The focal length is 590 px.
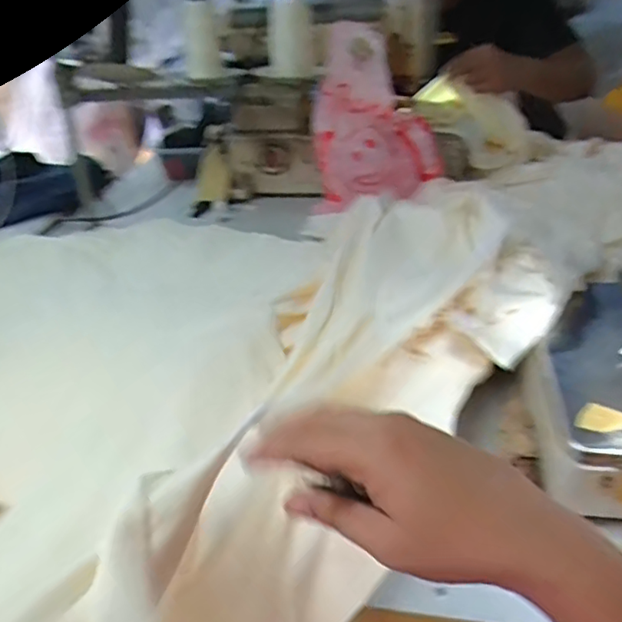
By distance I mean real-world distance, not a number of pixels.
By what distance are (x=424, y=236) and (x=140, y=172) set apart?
846mm

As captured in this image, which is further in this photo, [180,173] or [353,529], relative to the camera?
[180,173]

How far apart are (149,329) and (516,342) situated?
1.135 ft

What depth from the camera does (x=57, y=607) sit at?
0.223 m

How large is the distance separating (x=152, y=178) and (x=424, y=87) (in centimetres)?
59.6

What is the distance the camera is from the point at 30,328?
0.608 meters

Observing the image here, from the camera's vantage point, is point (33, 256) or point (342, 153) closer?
point (33, 256)

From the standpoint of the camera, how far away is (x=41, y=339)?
1.937 ft

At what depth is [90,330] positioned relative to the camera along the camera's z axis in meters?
0.593

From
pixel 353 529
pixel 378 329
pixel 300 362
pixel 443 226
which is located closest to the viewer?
pixel 353 529

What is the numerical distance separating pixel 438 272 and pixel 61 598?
0.476 m

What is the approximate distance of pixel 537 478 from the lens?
19.33 inches

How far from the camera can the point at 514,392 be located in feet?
1.903

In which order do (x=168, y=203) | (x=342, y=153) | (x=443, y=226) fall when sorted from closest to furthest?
(x=443, y=226) → (x=342, y=153) → (x=168, y=203)

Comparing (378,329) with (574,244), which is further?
(574,244)

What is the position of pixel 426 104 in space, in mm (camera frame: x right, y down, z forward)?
(214, -384, 1100)

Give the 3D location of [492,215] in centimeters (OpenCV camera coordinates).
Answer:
(18.4, -9.7, 59.9)

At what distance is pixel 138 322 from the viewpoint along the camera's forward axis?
1.952 feet

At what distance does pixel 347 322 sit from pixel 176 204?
26.15 inches

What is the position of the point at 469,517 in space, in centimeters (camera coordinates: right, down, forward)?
(7.3, 9.5, 27.4)

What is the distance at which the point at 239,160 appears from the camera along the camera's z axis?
3.671 feet

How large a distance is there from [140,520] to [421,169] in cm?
77.6

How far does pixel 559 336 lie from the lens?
54.0cm
